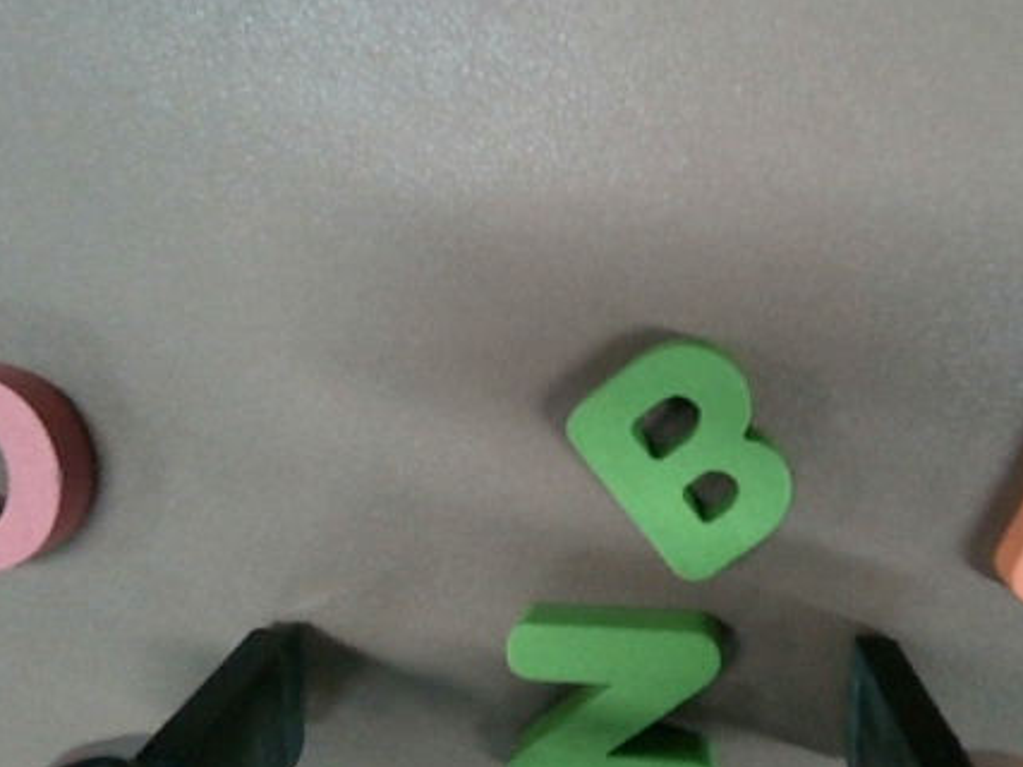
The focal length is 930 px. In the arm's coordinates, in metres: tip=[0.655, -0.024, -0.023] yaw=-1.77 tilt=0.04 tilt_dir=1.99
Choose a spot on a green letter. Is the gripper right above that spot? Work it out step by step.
Green letter: at (616, 710)
Going straight down, the gripper lands at: (574, 682)
Error right in the picture ≈ 0.009 m
Error up in the picture ≈ 0.009 m, ignoring height (the point only appears below the landing spot because of the viewpoint)
Picture right, in the arm's axes = (cos(yaw), sin(yaw)) = (cos(-1.77), sin(-1.77)) = (-0.198, -0.980)
Picture up, in the arm's axes = (-sin(yaw), cos(yaw)) = (0.980, -0.198)
Move = error right × picture right + error up × picture up = 0.009 × (-0.198, -0.980) + 0.009 × (0.980, -0.198) = (0.007, -0.011) m
Target = tip + move = (0.655, -0.024) + (0.007, -0.011) = (0.662, -0.035) m
Length of the move = √(0.007² + (-0.011)²) = 0.013 m
Lined up (within 0.02 m)? 0.013 < 0.02, so yes
